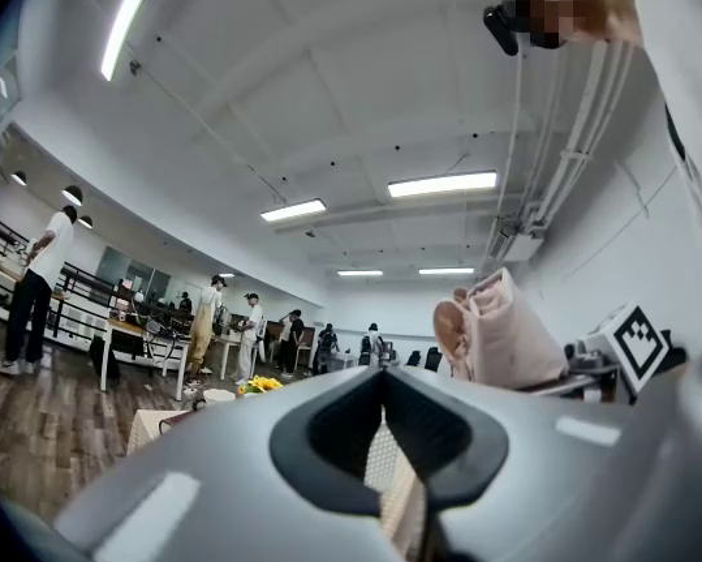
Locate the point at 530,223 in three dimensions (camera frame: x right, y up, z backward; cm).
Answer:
(245.7, 76.9, -198.5)

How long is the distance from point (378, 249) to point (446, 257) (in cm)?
167.6

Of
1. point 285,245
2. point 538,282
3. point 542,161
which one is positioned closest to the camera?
point 542,161

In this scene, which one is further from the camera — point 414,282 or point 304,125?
point 414,282

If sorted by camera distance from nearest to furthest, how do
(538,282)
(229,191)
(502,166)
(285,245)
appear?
(502,166) < (538,282) < (229,191) < (285,245)

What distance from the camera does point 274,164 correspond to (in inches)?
112.31

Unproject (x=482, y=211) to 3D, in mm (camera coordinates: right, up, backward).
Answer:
(2085, 1097, -2605)

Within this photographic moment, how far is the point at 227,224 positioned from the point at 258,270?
1.15 meters

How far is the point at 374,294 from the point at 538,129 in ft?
16.25

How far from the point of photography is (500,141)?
1.72 meters

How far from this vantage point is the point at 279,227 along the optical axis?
4315 mm

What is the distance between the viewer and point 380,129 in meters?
2.05

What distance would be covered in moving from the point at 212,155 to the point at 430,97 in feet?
11.23

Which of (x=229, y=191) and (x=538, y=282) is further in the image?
(x=229, y=191)

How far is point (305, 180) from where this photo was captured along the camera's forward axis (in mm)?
3124

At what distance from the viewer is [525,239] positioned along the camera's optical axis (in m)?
2.31

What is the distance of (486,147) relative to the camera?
73.62 inches

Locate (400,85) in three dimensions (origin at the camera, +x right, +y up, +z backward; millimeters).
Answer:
(465, 2078, -1482)

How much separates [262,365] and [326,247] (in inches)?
136.69

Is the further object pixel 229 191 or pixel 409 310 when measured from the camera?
pixel 409 310

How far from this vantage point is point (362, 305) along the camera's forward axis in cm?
550.9

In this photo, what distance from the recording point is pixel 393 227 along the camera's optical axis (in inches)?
147.20

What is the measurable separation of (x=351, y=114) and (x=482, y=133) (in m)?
1.66
